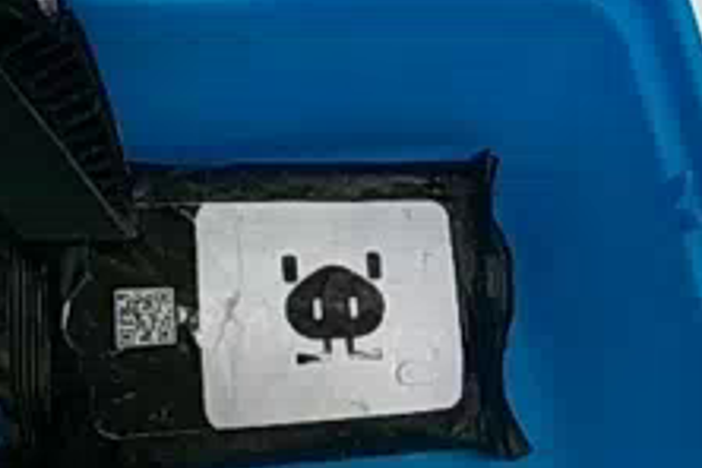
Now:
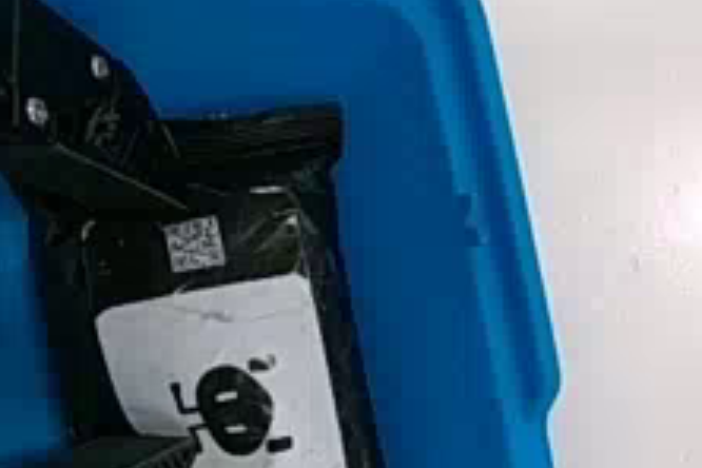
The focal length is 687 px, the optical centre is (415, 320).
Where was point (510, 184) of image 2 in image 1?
out of view
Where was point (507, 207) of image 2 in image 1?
out of view
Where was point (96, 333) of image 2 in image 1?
moved
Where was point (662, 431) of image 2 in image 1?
out of view
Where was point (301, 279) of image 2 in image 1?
moved
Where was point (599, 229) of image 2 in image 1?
out of view
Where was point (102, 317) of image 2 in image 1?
moved
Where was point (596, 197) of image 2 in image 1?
out of view
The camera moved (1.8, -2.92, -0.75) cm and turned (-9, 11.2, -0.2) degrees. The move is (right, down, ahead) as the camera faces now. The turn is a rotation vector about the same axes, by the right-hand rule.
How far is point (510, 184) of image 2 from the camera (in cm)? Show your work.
In image 1: out of view, so can't triangulate
Depth: about 17.2 cm
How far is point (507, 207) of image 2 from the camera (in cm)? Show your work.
In image 1: out of view, so can't triangulate
Depth: about 17.0 cm
